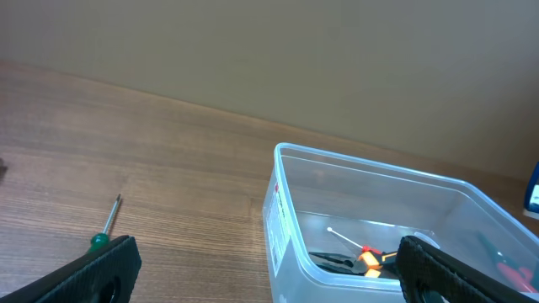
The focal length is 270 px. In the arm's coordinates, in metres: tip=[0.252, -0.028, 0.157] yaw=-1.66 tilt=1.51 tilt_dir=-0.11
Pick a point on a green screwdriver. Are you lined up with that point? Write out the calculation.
Green screwdriver: at (99, 238)
Going straight down, the gripper lands: below the image
Offset right in the image ~ -0.118 m
Offset up in the image ~ 0.115 m
Image right, in the arm's axes = (cos(yaw), sin(yaw)) = (cos(-1.66), sin(-1.66)) = (-0.089, -0.996)
Image up, in the arm's axes = (-sin(yaw), cos(yaw)) = (0.996, -0.089)
Move = offset right * image right + offset up * image up = -0.118 * (-0.089, -0.996) + 0.115 * (0.996, -0.089) = (0.125, 0.107) m
New position = tip + move = (0.252, -0.028) + (0.125, 0.107) = (0.377, 0.079) m
Distance to move = sqrt(0.125**2 + 0.107**2) = 0.165 m
Lined up (within 0.02 m)? 0.165 >= 0.02, so no
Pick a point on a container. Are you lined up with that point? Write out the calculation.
Container: at (381, 201)
Going straight down, the gripper lands: below the image
Offset right in the image ~ 0.207 m
Offset up in the image ~ 0.243 m
Image right, in the arm's axes = (cos(yaw), sin(yaw)) = (cos(-1.66), sin(-1.66)) = (-0.089, -0.996)
Image up, in the arm's axes = (-sin(yaw), cos(yaw)) = (0.996, -0.089)
Move = offset right * image right + offset up * image up = 0.207 * (-0.089, -0.996) + 0.243 * (0.996, -0.089) = (0.224, -0.228) m
New position = tip + move = (0.252, -0.028) + (0.224, -0.228) = (0.476, -0.256) m
Distance to move = sqrt(0.224**2 + (-0.228)**2) = 0.320 m
Lined up (within 0.02 m)? 0.320 >= 0.02, so no
